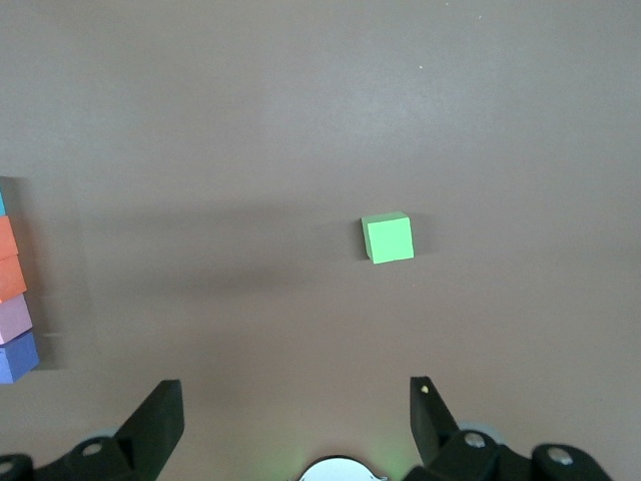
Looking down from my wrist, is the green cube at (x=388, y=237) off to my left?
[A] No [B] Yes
[A]
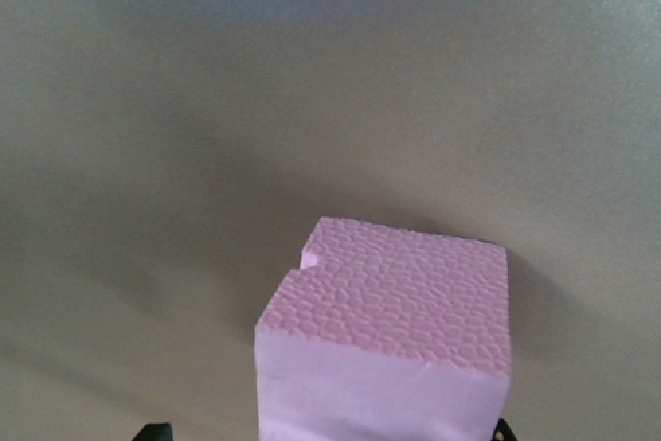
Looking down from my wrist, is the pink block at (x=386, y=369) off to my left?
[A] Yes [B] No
[B]
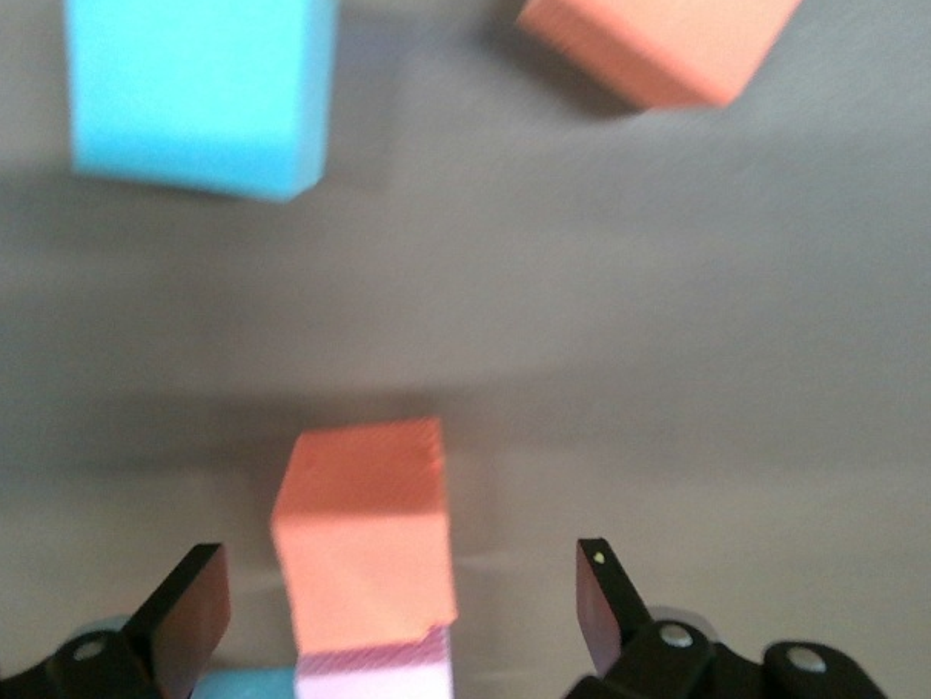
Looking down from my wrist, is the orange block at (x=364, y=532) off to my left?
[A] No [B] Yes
[B]
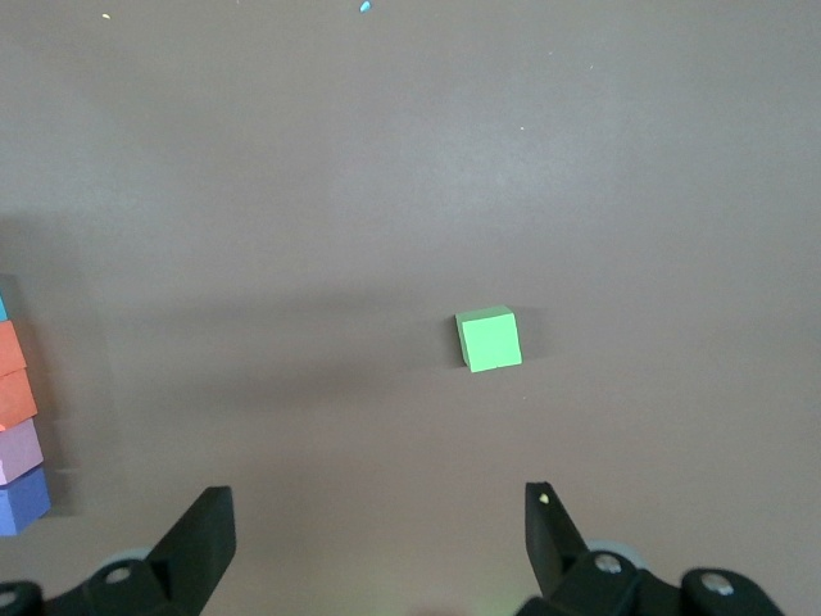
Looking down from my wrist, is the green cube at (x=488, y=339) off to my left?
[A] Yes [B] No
[B]
